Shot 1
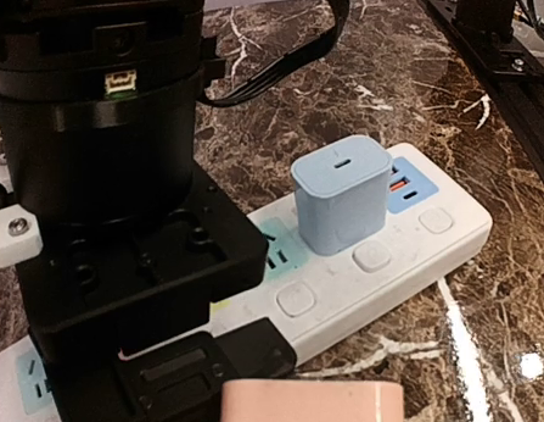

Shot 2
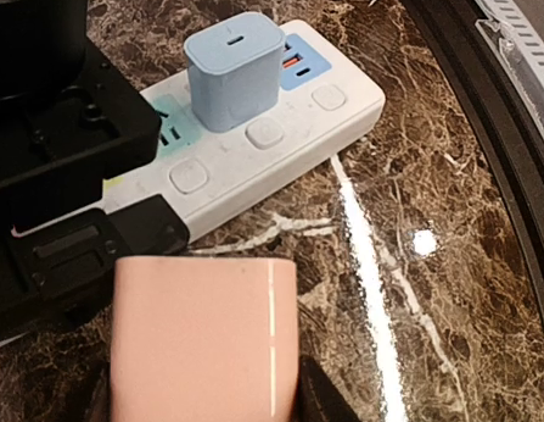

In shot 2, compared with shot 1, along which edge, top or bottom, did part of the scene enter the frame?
bottom
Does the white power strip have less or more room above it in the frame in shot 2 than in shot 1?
less
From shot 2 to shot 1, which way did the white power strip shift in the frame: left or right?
right
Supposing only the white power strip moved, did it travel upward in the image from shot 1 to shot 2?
yes
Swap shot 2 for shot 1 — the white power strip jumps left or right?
right
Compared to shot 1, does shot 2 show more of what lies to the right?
yes
